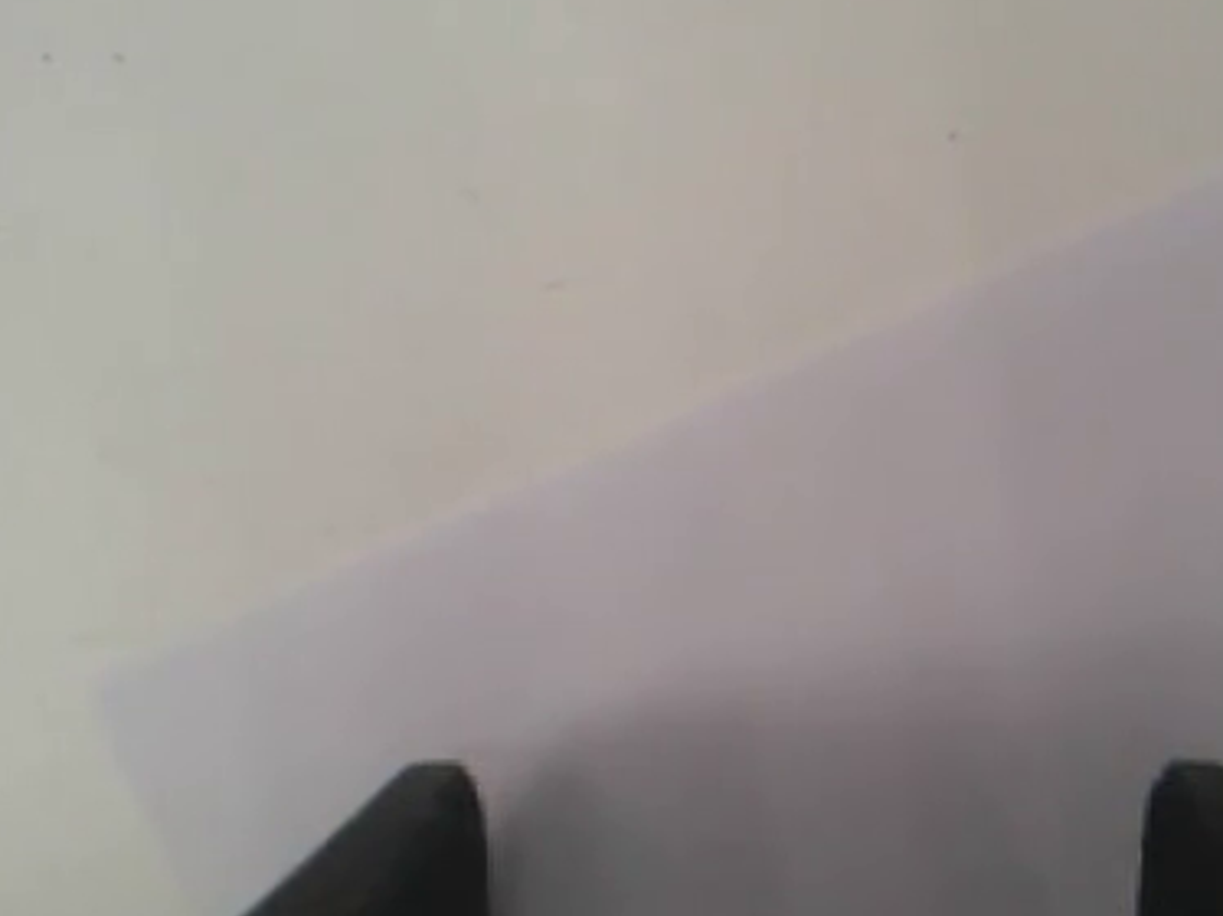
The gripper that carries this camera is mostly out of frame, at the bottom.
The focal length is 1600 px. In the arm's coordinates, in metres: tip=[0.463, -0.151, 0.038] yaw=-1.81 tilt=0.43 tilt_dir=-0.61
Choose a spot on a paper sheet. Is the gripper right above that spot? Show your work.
Paper sheet: at (1061, 492)
Going straight down, the gripper lands at: (788, 848)
Gap right in the image ≈ 0.023 m
Gap up in the image ≈ 0.029 m
Image right, in the arm's axes = (cos(yaw), sin(yaw)) = (cos(-1.81), sin(-1.81)) = (-0.237, -0.972)
Image up, in the arm's axes = (-sin(yaw), cos(yaw)) = (0.972, -0.237)
Move = gap right × image right + gap up × image up = 0.023 × (-0.237, -0.972) + 0.029 × (0.972, -0.237) = (0.023, -0.029) m
Target = tip + move = (0.463, -0.151) + (0.023, -0.029) = (0.486, -0.180) m
Distance to move = √(0.023² + (-0.029)²) = 0.037 m
Lined up (within 0.02 m)? 0.037 ≥ 0.02, so no
